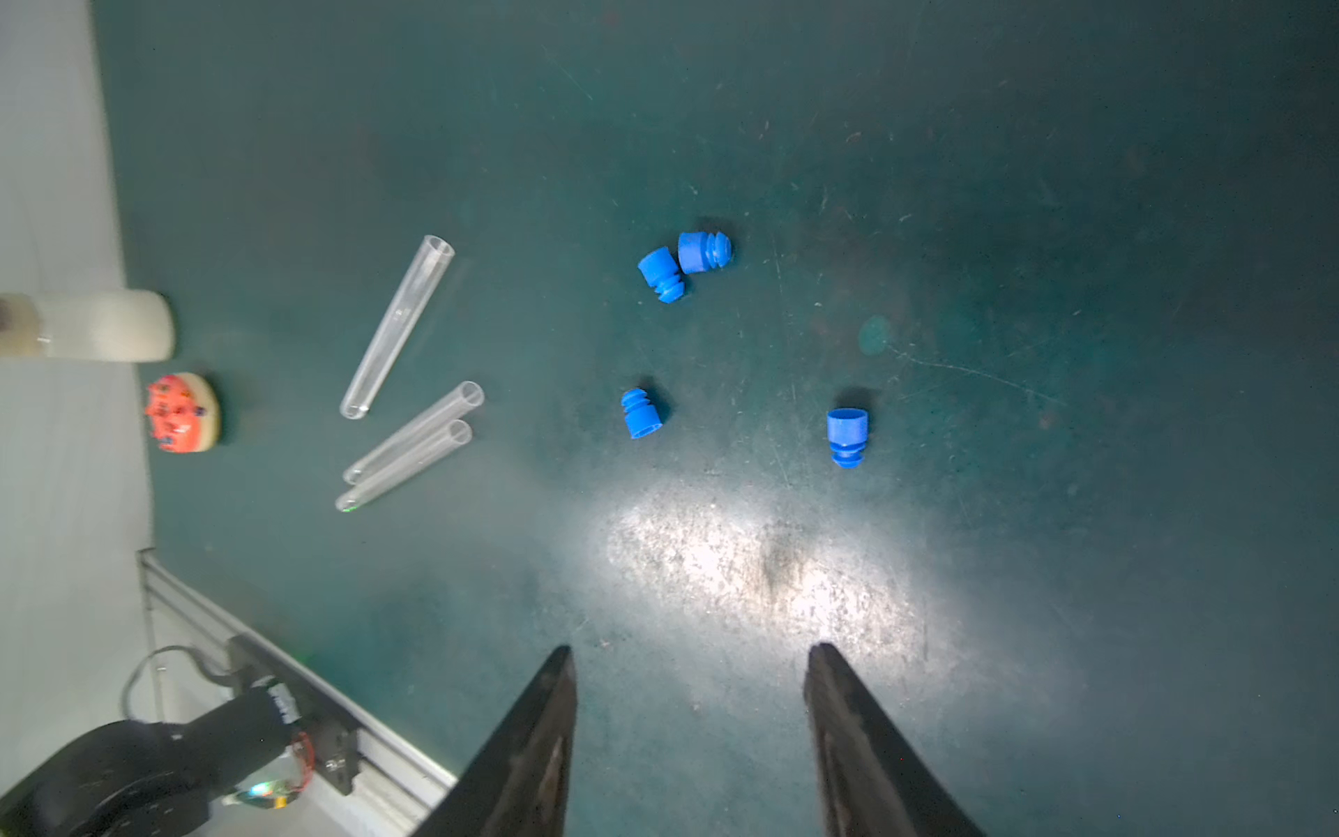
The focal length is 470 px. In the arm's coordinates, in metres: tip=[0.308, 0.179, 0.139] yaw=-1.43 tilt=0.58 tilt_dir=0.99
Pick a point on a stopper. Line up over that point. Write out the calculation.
Stopper: at (846, 435)
Where the gripper would land: (814, 505)
Gap right in the image ≈ 0.014 m
Gap up in the image ≈ 0.032 m
Image right, in the arm's axes = (cos(yaw), sin(yaw)) = (cos(-1.43), sin(-1.43)) = (0.140, -0.990)
Image up, in the arm's axes = (-sin(yaw), cos(yaw)) = (0.990, 0.140)
Move = gap right · image right + gap up · image up = 0.014 · (0.140, -0.990) + 0.032 · (0.990, 0.140) = (0.034, -0.009) m
Target = tip + move = (0.308, 0.179) + (0.034, -0.009) = (0.342, 0.170) m
Distance to move = √(0.034² + (-0.009)²) = 0.035 m
Lined up before moving (within 0.02 m)? 0.035 ≥ 0.02, so no
